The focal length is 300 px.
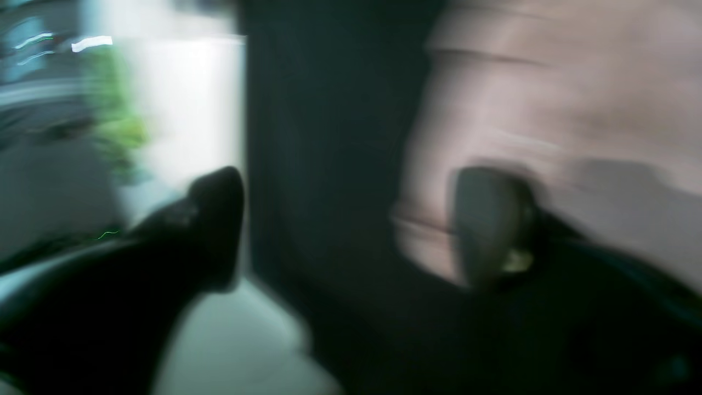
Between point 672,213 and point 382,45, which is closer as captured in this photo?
point 672,213

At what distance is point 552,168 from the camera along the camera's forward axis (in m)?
0.196

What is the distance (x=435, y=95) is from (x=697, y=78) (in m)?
0.144

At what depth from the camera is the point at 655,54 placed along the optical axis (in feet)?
0.476

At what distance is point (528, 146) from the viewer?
20.3 cm

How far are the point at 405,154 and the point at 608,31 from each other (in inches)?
6.25

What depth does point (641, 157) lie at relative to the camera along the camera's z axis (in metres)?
0.163

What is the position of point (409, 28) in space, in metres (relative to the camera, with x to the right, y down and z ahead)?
(0.041, -0.135, 0.232)

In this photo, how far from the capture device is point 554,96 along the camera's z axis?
0.183m

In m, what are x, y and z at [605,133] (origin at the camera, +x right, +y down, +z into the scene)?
(0.144, -0.039, 0.171)

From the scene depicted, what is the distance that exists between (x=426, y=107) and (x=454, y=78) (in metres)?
0.032

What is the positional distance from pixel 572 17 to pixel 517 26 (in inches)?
1.14

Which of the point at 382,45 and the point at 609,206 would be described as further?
the point at 382,45

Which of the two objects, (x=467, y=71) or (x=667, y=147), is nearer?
(x=667, y=147)

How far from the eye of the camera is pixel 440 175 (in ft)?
0.852

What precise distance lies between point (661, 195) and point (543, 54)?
103mm

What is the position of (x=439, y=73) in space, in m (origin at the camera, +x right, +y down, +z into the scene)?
(0.063, -0.098, 0.229)

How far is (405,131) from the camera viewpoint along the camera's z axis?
0.270 metres

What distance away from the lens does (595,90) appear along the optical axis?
6.59 inches

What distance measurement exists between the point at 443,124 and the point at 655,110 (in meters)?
0.124

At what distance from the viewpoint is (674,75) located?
0.143 m
